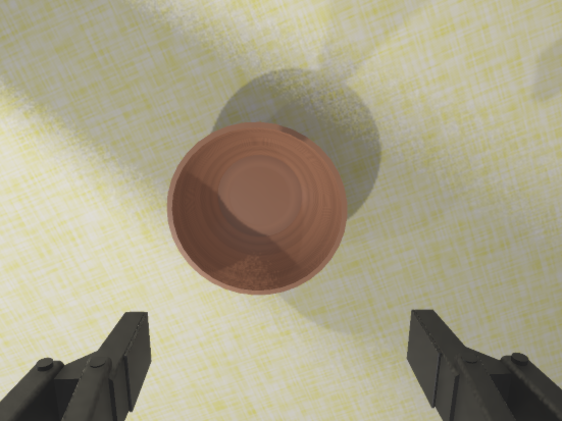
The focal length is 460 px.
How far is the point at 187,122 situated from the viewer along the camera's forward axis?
0.931ft

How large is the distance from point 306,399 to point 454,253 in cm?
14.9

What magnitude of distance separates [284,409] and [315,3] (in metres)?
0.277

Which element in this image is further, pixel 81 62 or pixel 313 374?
pixel 313 374

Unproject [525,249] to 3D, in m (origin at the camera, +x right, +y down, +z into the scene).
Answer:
(0.160, 0.025, 0.306)

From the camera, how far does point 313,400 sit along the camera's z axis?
34.0 centimetres

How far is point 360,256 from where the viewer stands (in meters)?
0.308

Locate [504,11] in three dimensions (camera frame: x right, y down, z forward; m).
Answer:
(0.128, -0.114, 0.265)

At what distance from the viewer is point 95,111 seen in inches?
11.10

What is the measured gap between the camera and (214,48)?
271mm

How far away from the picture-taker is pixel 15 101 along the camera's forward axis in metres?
0.280

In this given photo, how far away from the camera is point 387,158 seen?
0.289 meters

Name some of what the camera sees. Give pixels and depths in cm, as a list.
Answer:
- bowl [257,208]: 29.5 cm

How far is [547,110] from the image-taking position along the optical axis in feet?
0.920

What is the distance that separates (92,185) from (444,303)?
9.71 inches

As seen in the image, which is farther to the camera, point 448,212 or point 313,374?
point 313,374

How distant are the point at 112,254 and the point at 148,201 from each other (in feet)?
0.150
